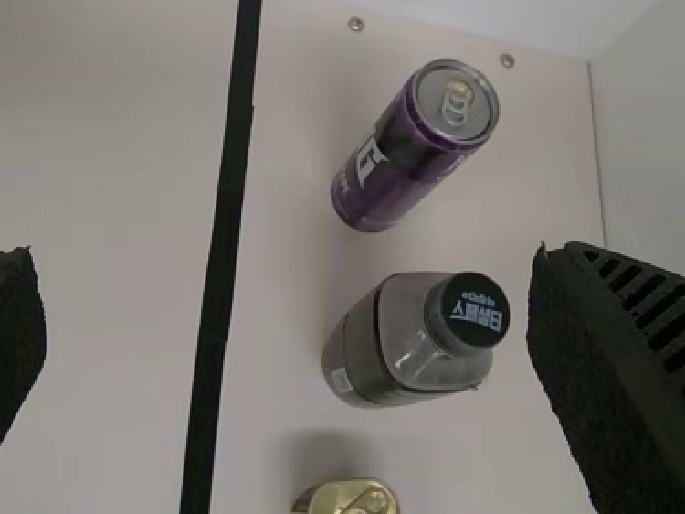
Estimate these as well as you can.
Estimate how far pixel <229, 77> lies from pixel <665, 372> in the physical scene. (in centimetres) 49.1 centimetres
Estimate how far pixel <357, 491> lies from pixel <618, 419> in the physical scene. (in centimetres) 36.4 centimetres
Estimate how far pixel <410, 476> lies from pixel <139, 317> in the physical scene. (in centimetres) 20.7 centimetres
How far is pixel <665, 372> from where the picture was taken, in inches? 3.2 inches
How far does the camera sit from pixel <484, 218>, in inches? 22.3 inches
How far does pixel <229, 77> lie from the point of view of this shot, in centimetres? 53.4 centimetres
